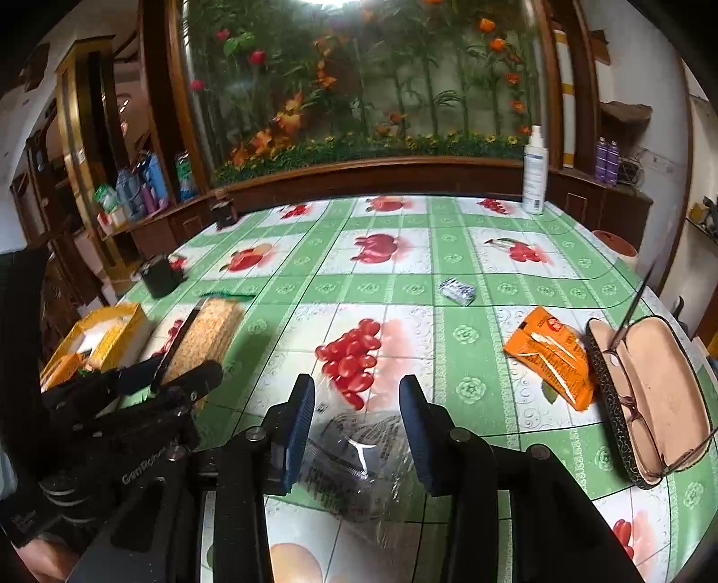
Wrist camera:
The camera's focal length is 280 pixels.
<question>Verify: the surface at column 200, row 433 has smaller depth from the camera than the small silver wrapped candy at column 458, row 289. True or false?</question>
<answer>true</answer>
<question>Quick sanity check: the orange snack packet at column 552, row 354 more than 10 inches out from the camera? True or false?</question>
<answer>false</answer>
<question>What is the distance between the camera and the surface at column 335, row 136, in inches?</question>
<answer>43.2 inches</answer>
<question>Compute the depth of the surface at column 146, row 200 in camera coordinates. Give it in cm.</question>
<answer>122.9 centimeters</answer>
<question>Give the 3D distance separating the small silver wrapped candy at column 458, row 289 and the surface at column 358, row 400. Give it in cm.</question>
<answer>14.5 centimeters</answer>
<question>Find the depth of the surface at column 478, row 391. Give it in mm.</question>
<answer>183 millimeters</answer>
